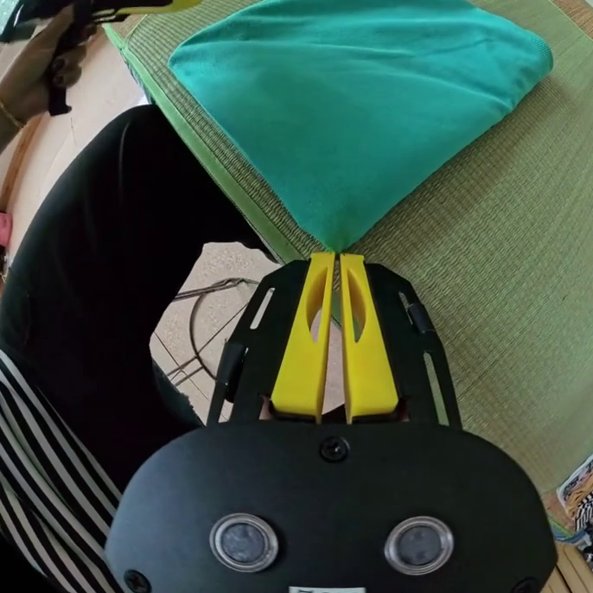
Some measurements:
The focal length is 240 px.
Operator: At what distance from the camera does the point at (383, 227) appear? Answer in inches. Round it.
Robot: 6 in or so.
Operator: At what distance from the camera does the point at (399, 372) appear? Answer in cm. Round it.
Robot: Roughly 7 cm.
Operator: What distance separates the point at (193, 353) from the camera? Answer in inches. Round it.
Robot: Estimated at 36 in.
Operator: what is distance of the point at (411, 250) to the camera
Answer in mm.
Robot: 159 mm, roughly.
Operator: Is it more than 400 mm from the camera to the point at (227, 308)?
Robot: yes
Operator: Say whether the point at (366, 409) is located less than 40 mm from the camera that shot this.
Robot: no
